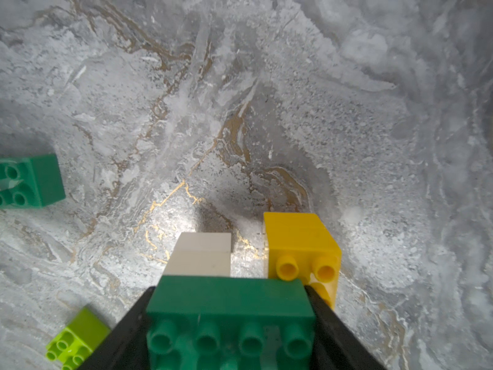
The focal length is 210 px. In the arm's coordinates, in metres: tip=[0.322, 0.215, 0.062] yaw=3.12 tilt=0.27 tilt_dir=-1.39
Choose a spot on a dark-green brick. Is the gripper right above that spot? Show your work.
Dark-green brick: pixel (230, 307)
Going straight down, the gripper lands at: (237, 241)
Offset right in the picture ~ 0.001 m
Offset up in the picture ~ 0.013 m, after correcting for the viewing angle (in raw pixels, the point is below the landing spot)
Picture right, in the arm's axes = (cos(yaw), sin(yaw)) = (cos(3.12), sin(3.12)) = (-1.000, 0.022)
Picture up, in the arm's axes = (-sin(yaw), cos(yaw)) = (-0.022, -1.000)
Move = offset right * picture right + offset up * picture up = 0.001 * (-1.000, 0.022) + 0.013 * (-0.022, -1.000) = (-0.001, -0.013) m
Target = tip + move = (0.322, 0.215) + (-0.001, -0.013) = (0.321, 0.202) m
Distance to move = sqrt((-0.001)**2 + (-0.013)**2) = 0.013 m
Lined up (within 0.02 m)? 0.013 < 0.02, so yes
